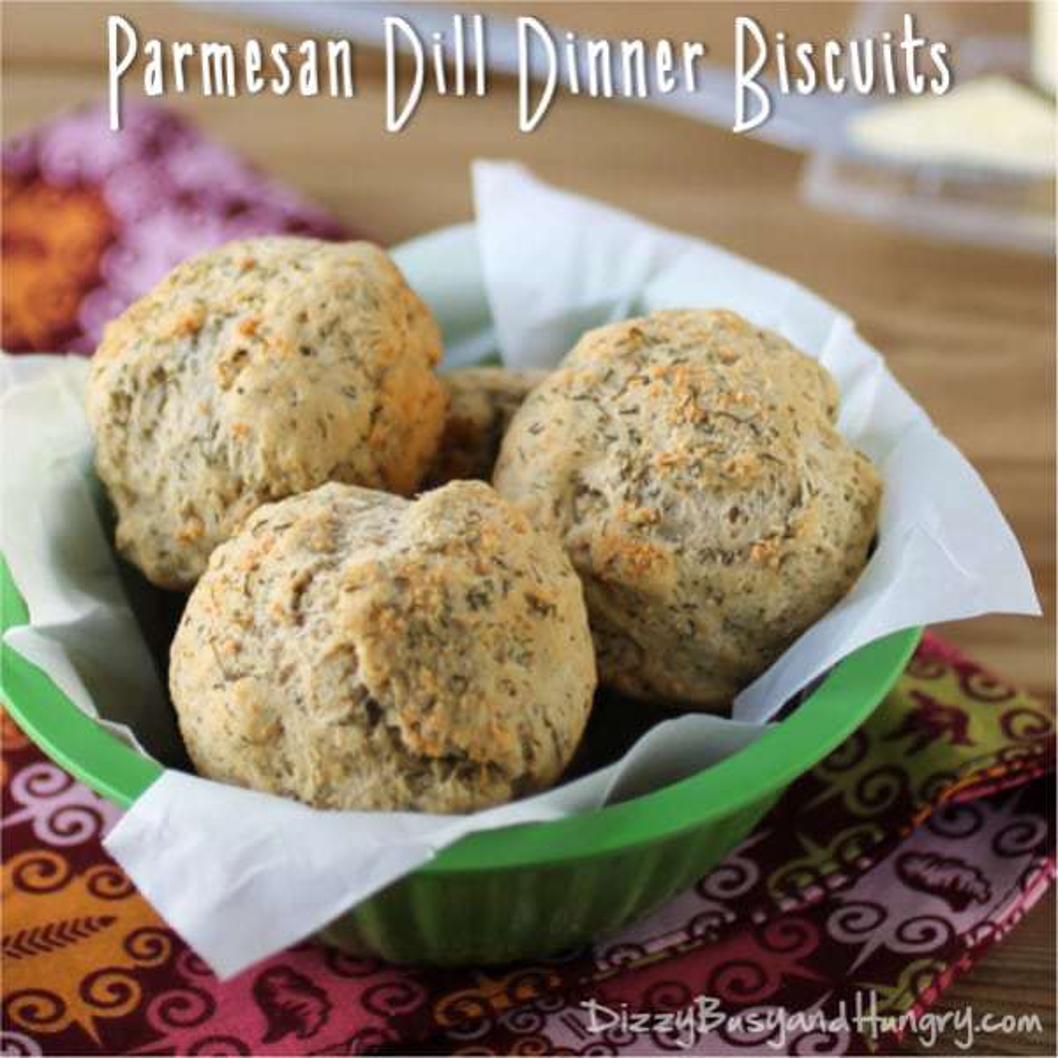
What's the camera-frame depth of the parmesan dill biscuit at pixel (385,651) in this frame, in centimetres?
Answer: 43.7 cm
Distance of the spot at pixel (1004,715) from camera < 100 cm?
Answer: yes
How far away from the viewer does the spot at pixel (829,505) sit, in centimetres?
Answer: 48.4 cm
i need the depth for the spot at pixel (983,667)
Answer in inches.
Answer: 23.1 in
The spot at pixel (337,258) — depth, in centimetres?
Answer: 49.9 cm
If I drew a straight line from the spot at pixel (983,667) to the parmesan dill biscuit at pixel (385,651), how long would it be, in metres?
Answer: 0.199 m
